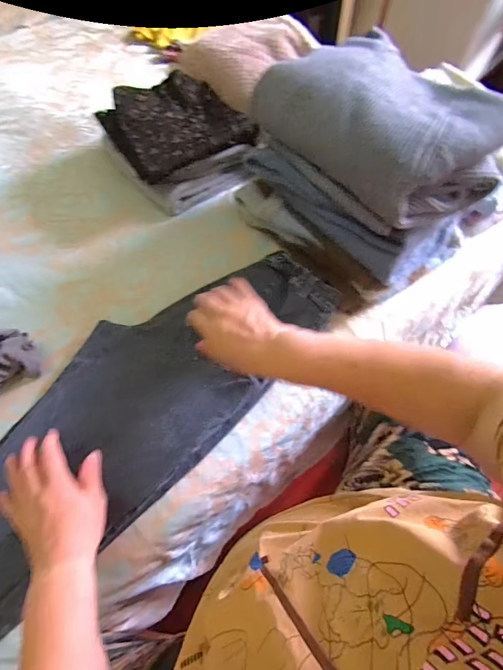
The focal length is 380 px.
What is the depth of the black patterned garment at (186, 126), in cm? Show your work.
Edges: (100, 124), (256, 124)
Actual span ≈ 30.7 cm
Span in the image = 256 - 100 = 156 px
Depth = focal length × actual span / span in the image = 380 × 30.7 / 156 = 74.8 cm
